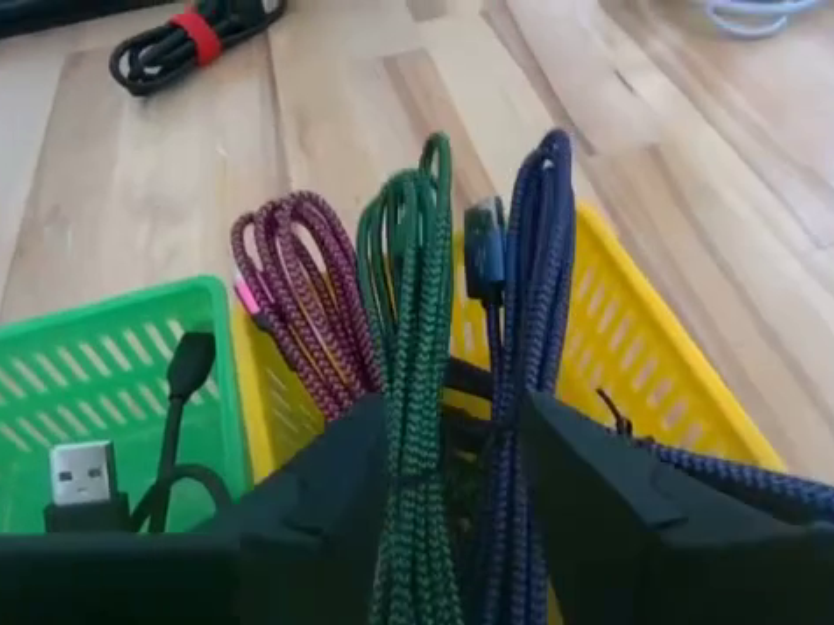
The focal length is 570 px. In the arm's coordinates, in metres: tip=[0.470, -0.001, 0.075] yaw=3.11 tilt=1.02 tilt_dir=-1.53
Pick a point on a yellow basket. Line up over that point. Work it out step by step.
Yellow basket: pixel (645, 358)
Where the gripper would land: (463, 476)
Offset right in the image ≈ 0.051 m
Offset up in the image ≈ 0.034 m
Image right, in the arm's axes = (cos(yaw), sin(yaw)) = (cos(3.11), sin(3.11)) = (-1.000, 0.032)
Image up, in the arm's axes = (-sin(yaw), cos(yaw)) = (-0.032, -1.000)
Move = offset right · image right + offset up · image up = 0.051 · (-1.000, 0.032) + 0.034 · (-0.032, -1.000) = (-0.052, -0.032) m
Goal = tip + move = (0.470, -0.001) + (-0.052, -0.032) = (0.418, -0.033) m
Distance to move = √((-0.052)² + (-0.032)²) = 0.061 m
Lined up to begin with (within 0.02 m)? 0.061 ≥ 0.02, so no
